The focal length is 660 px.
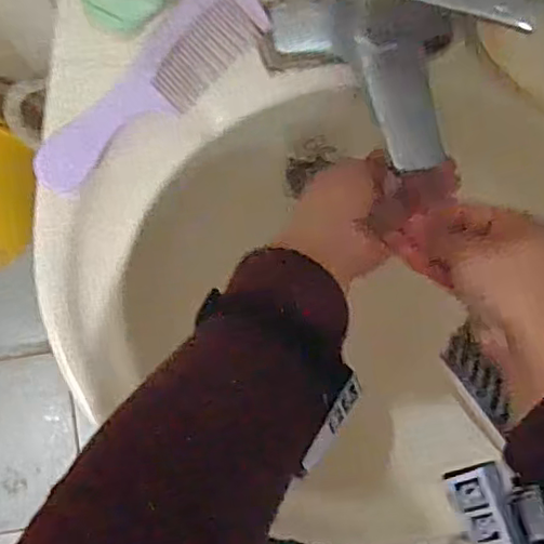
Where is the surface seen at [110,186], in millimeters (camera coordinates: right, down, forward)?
(-109, -58, 437)

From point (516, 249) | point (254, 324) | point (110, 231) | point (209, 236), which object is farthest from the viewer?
point (209, 236)

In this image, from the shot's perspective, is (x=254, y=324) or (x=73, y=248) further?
(x=73, y=248)

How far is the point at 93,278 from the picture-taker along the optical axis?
17.19 inches

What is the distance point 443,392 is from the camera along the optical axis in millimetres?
588

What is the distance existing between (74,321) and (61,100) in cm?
14.9

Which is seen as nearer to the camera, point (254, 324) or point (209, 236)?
point (254, 324)

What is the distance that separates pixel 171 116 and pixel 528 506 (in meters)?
0.317

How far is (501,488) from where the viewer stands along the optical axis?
1.137 feet

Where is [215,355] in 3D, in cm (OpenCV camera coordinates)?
(-3.0, 4.4, 34.5)

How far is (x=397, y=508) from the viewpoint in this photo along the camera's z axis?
468 mm

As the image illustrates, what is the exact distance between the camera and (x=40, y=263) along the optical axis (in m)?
0.420

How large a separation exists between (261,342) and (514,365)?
0.446 ft

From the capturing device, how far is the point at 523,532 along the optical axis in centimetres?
33.7

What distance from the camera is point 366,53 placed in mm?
421

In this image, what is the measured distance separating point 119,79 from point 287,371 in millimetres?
222

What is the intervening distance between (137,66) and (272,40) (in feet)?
0.311

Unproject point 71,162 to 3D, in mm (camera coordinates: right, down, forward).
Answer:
(-131, -72, 421)

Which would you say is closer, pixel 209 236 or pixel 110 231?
pixel 110 231

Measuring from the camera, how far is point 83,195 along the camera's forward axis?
0.428m

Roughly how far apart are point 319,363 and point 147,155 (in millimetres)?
186

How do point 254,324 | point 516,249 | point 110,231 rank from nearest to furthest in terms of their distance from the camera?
point 254,324
point 516,249
point 110,231

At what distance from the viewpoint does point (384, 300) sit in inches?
24.02
